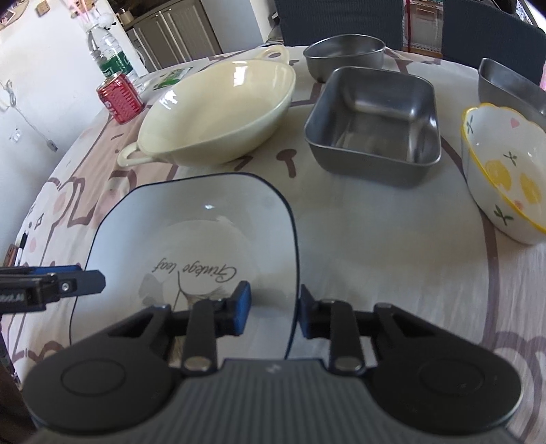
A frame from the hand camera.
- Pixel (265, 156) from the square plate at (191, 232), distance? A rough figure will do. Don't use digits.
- eleven centimetres
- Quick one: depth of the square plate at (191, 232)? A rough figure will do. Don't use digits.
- nineteen centimetres
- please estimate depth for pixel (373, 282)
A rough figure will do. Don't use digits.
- sixteen centimetres
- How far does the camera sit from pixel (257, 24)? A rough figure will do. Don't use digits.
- one hundred fifty-one centimetres
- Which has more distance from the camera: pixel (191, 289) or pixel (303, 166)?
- pixel (303, 166)
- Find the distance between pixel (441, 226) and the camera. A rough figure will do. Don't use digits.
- seventeen centimetres
